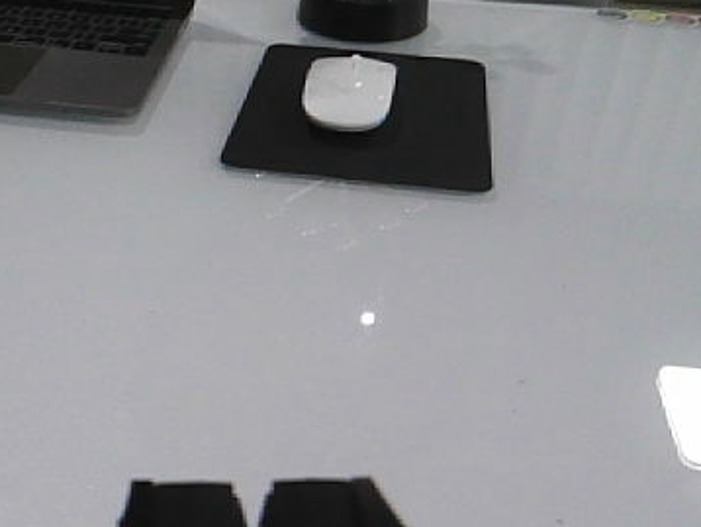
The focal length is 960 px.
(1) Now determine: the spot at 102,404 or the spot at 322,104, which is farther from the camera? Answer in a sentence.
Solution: Of the spot at 102,404 and the spot at 322,104, the one farther from the camera is the spot at 322,104.
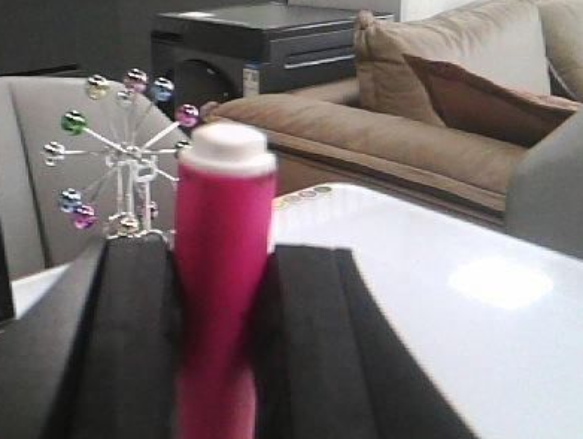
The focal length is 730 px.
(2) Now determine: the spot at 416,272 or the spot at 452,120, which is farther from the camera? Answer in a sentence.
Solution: Of the spot at 416,272 and the spot at 452,120, the one farther from the camera is the spot at 452,120.
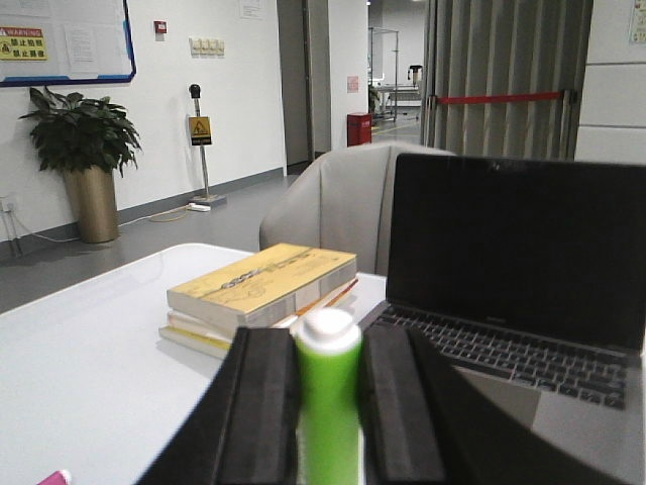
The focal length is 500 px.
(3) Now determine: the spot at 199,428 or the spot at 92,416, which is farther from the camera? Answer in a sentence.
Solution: Of the spot at 199,428 and the spot at 92,416, the one farther from the camera is the spot at 92,416.
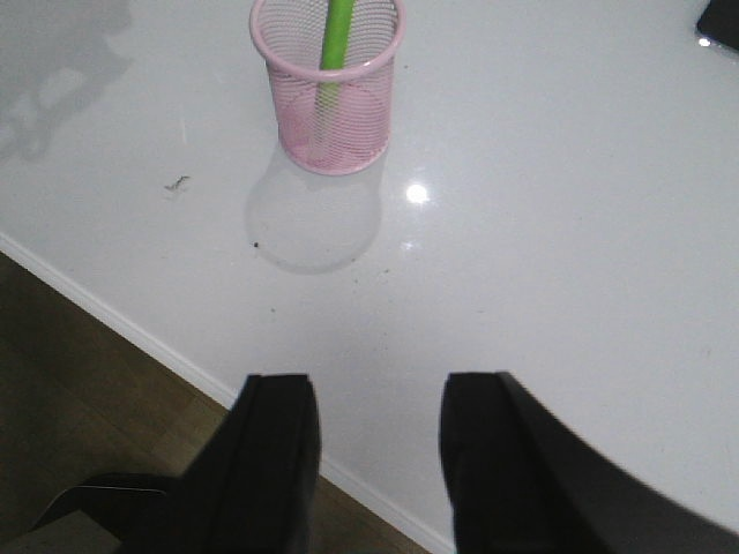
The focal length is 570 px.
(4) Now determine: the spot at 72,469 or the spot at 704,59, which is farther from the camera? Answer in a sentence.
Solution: Of the spot at 72,469 and the spot at 704,59, the one farther from the camera is the spot at 72,469.
